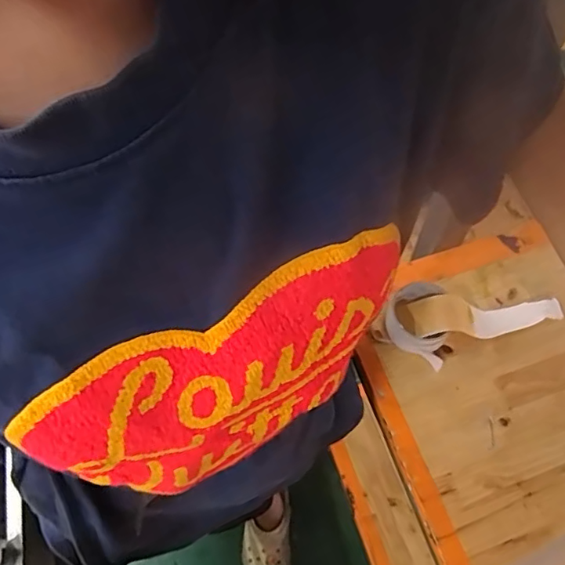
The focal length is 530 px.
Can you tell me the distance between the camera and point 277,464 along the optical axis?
1.670 feet

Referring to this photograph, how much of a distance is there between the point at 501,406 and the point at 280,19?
23.42 inches

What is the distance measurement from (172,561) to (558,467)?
98.4cm

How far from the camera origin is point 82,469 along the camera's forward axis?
0.289m

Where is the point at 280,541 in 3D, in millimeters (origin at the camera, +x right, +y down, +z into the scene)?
(-3, 585, 1207)

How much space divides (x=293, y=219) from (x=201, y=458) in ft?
0.551

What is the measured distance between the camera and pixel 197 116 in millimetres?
180

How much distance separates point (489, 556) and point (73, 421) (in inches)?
20.45

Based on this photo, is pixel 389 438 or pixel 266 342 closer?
pixel 266 342

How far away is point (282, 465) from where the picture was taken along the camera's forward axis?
520 millimetres

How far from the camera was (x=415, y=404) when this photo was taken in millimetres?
651

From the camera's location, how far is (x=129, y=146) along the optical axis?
0.177 metres

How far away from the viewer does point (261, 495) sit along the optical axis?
0.539 metres

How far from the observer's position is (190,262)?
0.219 metres

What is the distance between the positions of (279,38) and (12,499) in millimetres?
571

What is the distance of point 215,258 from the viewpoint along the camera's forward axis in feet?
0.726

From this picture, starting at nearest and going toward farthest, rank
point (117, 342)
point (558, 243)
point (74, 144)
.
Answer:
point (74, 144), point (117, 342), point (558, 243)

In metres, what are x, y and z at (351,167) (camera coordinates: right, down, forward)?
(0.030, -0.050, 0.226)

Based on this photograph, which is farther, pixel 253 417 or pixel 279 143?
pixel 253 417

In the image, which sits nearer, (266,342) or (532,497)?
(266,342)

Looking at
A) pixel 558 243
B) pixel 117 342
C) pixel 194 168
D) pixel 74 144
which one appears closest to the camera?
pixel 74 144

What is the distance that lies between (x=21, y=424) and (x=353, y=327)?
0.167 meters

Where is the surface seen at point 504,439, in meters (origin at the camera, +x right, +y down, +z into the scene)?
(0.267, 0.188, 0.633)
